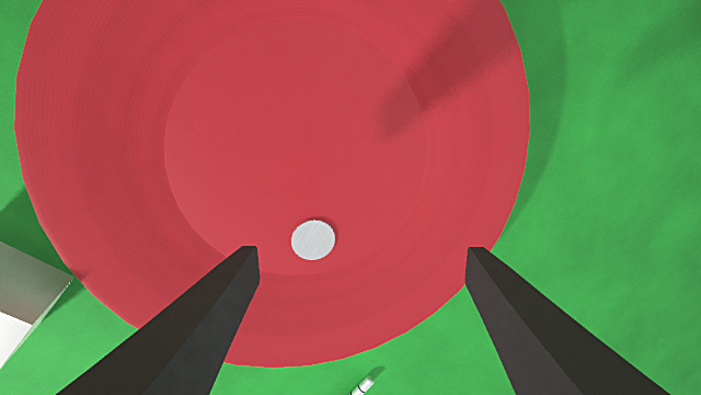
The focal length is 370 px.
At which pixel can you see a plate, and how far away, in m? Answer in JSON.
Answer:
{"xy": [272, 150], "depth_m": 0.185}

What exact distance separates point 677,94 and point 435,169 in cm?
16.1

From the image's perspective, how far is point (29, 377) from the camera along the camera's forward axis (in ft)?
0.669

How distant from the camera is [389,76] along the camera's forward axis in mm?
184

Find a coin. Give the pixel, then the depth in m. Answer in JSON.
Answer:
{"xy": [312, 239], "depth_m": 0.204}

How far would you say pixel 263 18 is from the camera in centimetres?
16.3

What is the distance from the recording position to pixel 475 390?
0.923ft

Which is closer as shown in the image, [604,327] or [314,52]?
[314,52]

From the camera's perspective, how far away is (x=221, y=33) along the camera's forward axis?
6.37 inches

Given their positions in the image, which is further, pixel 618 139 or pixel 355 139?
pixel 618 139

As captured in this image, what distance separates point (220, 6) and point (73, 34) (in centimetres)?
5.5

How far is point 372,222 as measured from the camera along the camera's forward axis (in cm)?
21.0

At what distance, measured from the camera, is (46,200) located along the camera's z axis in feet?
0.511

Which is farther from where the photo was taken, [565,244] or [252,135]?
[565,244]

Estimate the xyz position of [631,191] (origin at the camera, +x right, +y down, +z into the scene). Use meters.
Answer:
(0.185, -0.004, 0.246)

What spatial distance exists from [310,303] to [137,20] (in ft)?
0.519

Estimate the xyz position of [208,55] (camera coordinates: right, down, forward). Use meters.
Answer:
(-0.062, -0.062, 0.164)

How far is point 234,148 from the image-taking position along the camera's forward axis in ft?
0.592

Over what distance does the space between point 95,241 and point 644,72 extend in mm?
305
